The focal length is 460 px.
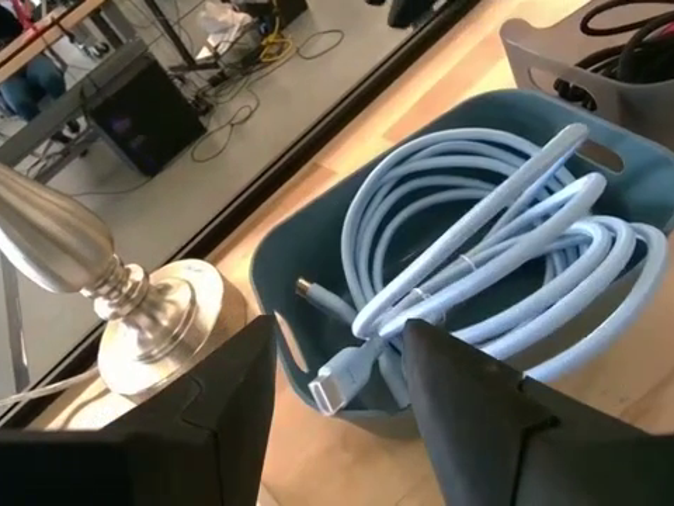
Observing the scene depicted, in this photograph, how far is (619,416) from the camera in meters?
0.227

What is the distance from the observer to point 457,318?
0.285 m

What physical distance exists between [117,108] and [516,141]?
250.3 cm

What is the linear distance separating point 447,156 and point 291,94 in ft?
7.832

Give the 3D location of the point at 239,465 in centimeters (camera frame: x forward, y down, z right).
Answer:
(7.1, 3.4, -1.6)

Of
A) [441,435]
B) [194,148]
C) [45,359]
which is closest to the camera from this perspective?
[441,435]

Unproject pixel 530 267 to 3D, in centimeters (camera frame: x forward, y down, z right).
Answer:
(28.2, 0.9, 11.5)

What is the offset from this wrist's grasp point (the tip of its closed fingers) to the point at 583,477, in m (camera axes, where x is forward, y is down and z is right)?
(-0.060, 0.004, 0.025)

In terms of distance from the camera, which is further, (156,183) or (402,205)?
(156,183)

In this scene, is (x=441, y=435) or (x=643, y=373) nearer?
(x=441, y=435)

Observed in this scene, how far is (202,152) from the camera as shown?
2.523 metres

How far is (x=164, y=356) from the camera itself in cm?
33.0

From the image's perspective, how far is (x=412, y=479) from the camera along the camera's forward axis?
24.3 centimetres

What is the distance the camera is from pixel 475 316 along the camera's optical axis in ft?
0.923

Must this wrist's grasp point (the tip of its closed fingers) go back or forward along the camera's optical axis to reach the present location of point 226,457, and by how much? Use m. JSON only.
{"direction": "back", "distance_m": 0.047}

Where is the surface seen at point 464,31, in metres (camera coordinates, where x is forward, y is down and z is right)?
(0.506, -0.240, 0.136)

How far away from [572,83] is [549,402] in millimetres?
271

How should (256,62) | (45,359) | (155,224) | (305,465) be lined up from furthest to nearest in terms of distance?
1. (256,62)
2. (155,224)
3. (45,359)
4. (305,465)

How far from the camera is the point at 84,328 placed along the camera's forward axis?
6.420 feet

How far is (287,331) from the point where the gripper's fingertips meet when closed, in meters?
0.161

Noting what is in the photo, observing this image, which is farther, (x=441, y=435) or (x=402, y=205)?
(x=402, y=205)

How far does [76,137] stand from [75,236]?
3.095 metres

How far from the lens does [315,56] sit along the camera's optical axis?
2682 mm

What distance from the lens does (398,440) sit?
259mm

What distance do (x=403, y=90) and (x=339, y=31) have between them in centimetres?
254.5

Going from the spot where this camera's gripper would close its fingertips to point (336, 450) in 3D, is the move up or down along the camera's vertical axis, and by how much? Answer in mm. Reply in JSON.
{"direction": "down", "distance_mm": 97}

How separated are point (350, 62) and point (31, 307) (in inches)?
84.34
